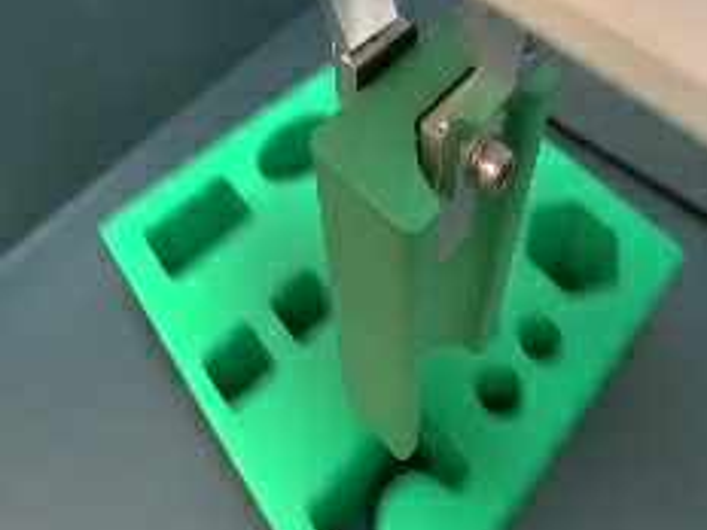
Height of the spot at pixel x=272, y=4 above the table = 0.8 inches
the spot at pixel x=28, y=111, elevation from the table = 1.9 inches
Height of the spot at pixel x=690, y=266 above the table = 0.0 inches
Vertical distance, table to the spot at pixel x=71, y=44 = 2.5 inches
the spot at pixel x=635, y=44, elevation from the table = 8.1 inches
